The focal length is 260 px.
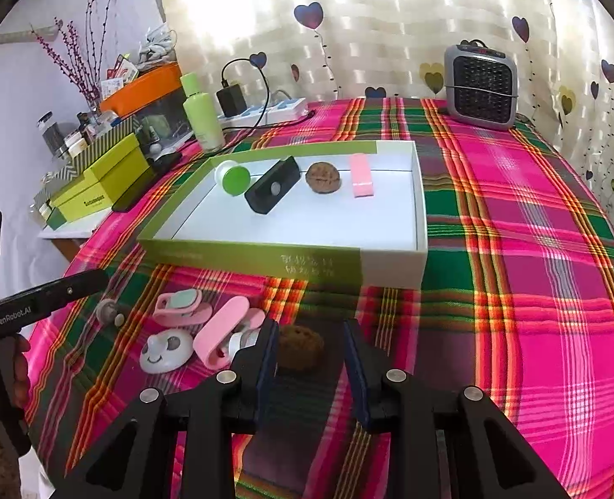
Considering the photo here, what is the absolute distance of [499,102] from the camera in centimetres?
25.7

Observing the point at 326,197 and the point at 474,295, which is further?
the point at 326,197

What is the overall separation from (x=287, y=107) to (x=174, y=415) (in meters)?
0.489

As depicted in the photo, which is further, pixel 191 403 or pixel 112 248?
pixel 112 248

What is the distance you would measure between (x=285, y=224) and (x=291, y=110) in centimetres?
30.3

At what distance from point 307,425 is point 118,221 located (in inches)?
15.92

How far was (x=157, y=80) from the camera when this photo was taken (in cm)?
44.8

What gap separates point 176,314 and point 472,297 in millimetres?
200

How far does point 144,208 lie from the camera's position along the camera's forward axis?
0.340 m

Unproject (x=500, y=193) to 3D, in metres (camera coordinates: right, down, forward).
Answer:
(0.186, -0.056, 0.197)

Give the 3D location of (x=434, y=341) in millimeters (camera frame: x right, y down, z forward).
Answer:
(72, 51, 127)

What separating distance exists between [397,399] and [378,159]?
0.227 metres

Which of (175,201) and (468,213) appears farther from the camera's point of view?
(175,201)

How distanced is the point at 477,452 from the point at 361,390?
0.043 metres

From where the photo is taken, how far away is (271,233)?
222 millimetres

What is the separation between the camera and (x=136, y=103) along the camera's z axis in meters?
0.460

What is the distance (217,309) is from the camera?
0.178m

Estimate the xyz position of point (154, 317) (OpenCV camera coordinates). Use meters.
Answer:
(-0.114, 0.050, 0.166)

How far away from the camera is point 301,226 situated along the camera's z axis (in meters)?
0.219

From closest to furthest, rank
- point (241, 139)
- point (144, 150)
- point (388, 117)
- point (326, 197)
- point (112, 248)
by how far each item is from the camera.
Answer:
point (326, 197)
point (112, 248)
point (388, 117)
point (241, 139)
point (144, 150)

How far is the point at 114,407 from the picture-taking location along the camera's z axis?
13.1 cm

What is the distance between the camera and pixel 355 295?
0.529ft

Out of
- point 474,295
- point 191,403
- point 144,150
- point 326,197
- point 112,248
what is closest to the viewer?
point 191,403
